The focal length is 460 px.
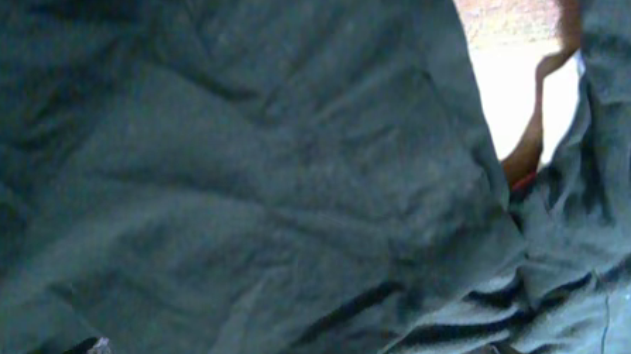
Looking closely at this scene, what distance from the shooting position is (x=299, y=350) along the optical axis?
0.24m

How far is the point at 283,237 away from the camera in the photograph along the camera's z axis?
22.5 cm

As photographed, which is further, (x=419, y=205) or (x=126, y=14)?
(x=419, y=205)

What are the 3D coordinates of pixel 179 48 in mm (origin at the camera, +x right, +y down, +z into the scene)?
(-57, -53, 190)

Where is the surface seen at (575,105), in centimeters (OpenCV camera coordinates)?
(11.3, -3.1, 20.5)

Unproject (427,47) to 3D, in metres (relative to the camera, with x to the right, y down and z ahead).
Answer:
(0.047, -0.055, 0.199)

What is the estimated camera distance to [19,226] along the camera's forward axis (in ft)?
0.68

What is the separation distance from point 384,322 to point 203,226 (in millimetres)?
104

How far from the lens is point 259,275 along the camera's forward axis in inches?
9.06

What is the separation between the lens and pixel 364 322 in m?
0.24

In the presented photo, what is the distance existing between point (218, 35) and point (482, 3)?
11.0cm

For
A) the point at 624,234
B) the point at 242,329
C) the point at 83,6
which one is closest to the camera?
the point at 83,6

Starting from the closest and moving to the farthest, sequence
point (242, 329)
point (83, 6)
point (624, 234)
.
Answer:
1. point (83, 6)
2. point (624, 234)
3. point (242, 329)

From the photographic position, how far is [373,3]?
19.1 centimetres

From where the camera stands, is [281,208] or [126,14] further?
[281,208]

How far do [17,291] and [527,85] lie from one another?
0.26 meters

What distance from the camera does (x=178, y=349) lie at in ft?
0.78

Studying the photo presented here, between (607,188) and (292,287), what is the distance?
0.490 feet

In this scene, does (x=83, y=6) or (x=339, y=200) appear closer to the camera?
(x=83, y=6)

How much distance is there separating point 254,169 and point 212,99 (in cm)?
3.7

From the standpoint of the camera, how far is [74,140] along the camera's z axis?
19.9 centimetres

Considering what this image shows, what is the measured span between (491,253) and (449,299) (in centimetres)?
3.1

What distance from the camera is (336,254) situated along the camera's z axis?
230mm
